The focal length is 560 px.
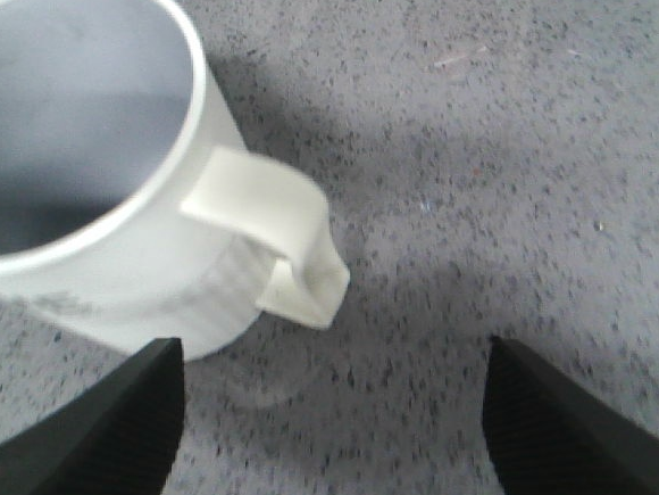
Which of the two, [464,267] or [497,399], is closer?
[497,399]

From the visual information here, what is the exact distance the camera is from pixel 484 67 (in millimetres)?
232

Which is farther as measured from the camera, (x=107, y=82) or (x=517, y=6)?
(x=517, y=6)

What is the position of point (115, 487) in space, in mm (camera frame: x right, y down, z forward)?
(-32, 36, 84)

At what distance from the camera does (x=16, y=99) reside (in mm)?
161

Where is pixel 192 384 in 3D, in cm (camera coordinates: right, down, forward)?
(-4.7, 4.7, 19.5)

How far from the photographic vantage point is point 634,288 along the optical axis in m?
0.188

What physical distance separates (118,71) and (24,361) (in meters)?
0.113

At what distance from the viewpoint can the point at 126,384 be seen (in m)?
0.091

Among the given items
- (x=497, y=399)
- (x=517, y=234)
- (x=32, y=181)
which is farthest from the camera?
(x=517, y=234)

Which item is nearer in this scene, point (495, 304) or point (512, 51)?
point (495, 304)

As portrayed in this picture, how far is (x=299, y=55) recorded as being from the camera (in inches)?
9.82

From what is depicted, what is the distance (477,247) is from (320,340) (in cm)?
6.5

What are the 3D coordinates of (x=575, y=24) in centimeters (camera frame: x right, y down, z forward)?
(10.3, -9.3, 23.5)

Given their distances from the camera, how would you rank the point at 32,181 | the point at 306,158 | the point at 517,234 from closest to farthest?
the point at 32,181 < the point at 517,234 < the point at 306,158

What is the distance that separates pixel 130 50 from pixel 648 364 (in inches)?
7.21

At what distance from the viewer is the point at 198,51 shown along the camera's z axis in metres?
0.126

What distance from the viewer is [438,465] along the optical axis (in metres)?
0.173

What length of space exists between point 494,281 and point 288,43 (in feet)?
0.463

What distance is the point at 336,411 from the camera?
184mm

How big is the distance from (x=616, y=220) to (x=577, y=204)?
1.4 centimetres

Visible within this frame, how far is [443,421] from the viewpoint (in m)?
0.178

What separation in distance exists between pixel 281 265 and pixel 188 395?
0.181 feet
